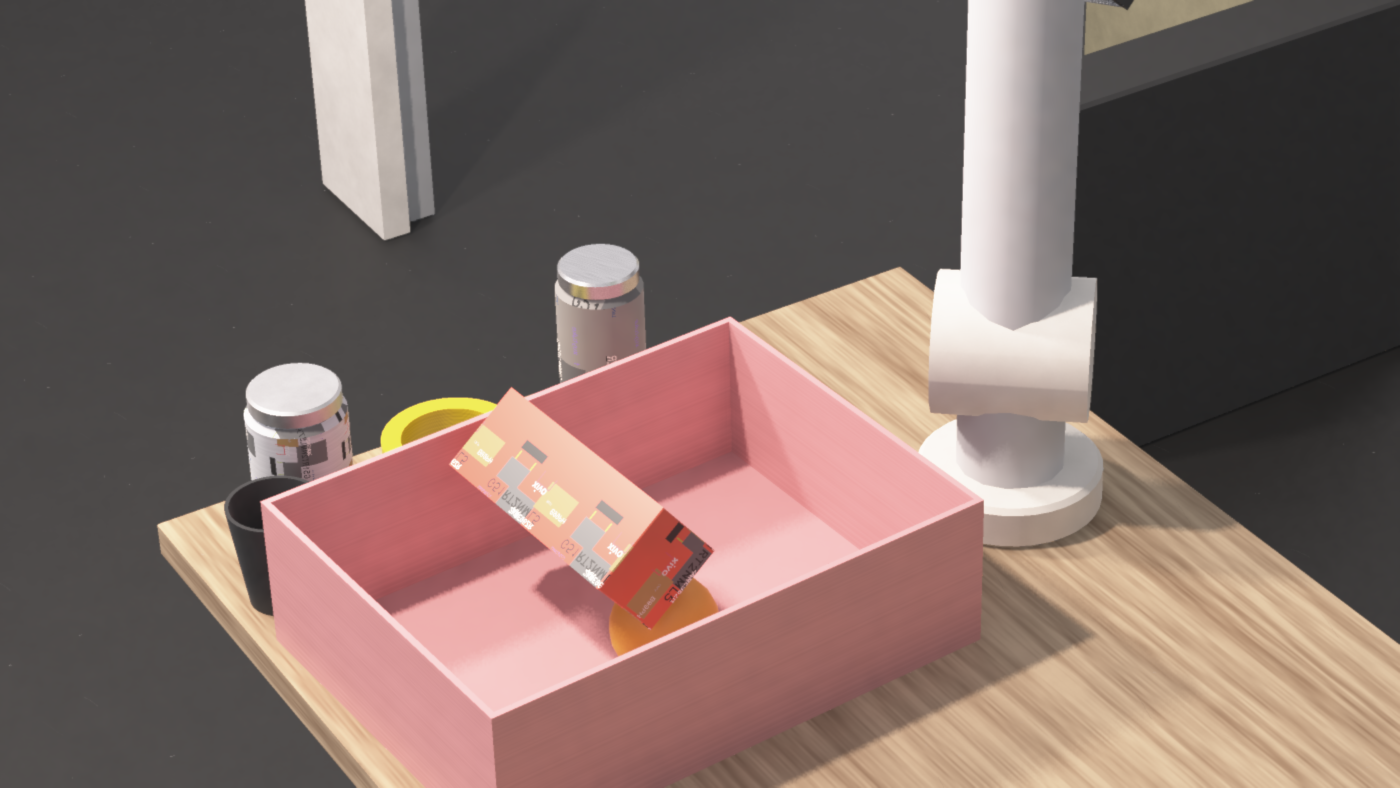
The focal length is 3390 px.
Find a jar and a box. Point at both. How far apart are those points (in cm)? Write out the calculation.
Jar: at (598, 309), depth: about 255.9 cm
Box: at (582, 509), depth: about 229.9 cm
Difference across the image: about 14.2 cm
Depth difference = 255.9 - 229.9 = 26.0 cm
Total distance = sqrt(difference across the image^2 + depth difference^2) = sqrt(14.2^2 + 26.0^2) = 29.6 cm
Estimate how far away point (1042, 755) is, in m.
2.288
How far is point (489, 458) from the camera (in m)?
2.370
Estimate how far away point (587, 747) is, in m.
2.208
